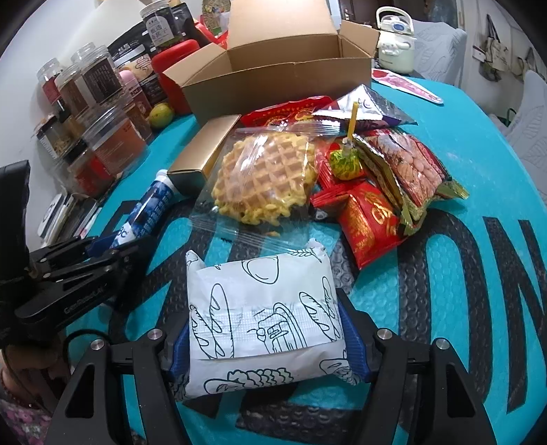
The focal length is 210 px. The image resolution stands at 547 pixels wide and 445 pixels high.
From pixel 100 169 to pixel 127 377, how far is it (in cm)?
32.7

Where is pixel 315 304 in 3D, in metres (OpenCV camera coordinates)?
(0.018, 0.035, 0.085)

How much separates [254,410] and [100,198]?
382 mm

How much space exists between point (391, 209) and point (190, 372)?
0.451 feet

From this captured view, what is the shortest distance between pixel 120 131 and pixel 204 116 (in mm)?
136

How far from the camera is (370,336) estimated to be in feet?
0.229

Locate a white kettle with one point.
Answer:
(396,40)

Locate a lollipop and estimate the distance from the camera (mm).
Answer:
(346, 159), 144 mm

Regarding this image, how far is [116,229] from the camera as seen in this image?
21.1cm

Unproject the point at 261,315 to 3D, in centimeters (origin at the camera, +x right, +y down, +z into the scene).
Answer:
(-0.5, 3.6, 7.8)

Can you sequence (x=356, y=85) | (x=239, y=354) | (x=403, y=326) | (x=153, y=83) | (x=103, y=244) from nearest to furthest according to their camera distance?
(x=239, y=354) < (x=403, y=326) < (x=103, y=244) < (x=356, y=85) < (x=153, y=83)

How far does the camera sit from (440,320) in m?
0.095

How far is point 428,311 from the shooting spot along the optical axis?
0.101 metres

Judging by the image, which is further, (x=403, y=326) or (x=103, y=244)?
(x=103, y=244)

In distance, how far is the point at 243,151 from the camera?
0.559 feet

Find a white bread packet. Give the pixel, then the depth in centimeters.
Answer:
[264, 316], 7.8 centimeters

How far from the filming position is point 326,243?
147 millimetres

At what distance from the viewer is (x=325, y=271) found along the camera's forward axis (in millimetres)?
98

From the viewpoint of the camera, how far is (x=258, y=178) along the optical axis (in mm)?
154

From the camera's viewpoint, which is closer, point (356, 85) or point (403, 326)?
point (403, 326)
